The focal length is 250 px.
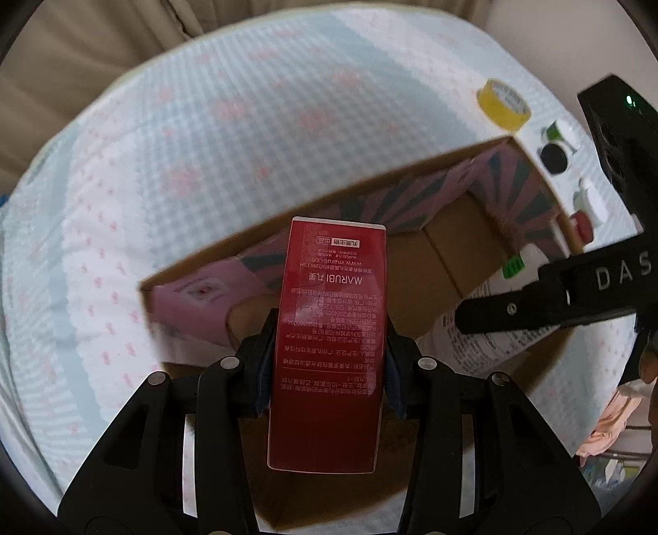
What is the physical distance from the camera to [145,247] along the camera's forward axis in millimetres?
225

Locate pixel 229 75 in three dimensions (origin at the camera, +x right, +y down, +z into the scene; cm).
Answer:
(-15.9, -28.9, 30.5)

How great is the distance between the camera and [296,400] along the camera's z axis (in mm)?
91

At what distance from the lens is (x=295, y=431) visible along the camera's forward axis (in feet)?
0.288

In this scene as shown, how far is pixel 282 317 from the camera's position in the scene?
0.101 meters

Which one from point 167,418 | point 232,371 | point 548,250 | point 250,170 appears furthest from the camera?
point 250,170

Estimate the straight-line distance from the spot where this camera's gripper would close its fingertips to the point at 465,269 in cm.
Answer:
16.4

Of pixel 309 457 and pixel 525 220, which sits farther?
pixel 525 220

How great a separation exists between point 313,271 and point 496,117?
40.4cm

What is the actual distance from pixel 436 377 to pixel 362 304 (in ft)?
0.140

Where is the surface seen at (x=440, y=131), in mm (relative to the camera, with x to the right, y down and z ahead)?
(149, -170, 291)

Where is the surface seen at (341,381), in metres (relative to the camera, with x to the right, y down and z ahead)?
(0.005, 0.049, 0.093)

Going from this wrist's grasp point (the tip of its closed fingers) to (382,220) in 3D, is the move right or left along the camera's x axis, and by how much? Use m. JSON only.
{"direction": "right", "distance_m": 0.041}

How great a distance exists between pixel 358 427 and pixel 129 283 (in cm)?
26.5

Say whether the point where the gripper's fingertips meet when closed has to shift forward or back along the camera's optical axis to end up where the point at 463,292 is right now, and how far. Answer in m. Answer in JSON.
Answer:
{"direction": "forward", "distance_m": 0.085}

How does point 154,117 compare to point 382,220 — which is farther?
point 154,117

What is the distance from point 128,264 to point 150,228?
1.93 inches

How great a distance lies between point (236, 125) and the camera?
10.82 inches

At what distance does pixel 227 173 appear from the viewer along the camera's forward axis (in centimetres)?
25.4

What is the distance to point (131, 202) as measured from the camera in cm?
23.8

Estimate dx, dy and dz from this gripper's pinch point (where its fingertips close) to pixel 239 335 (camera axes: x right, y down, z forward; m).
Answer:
(-0.072, 0.028, 0.058)

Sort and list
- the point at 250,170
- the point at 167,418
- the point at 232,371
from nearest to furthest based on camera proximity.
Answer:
the point at 167,418
the point at 232,371
the point at 250,170

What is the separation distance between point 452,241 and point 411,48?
1.406ft

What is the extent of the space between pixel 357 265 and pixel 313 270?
19 mm

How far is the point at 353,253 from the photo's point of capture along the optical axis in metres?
0.108

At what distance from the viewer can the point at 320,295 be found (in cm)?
10.3
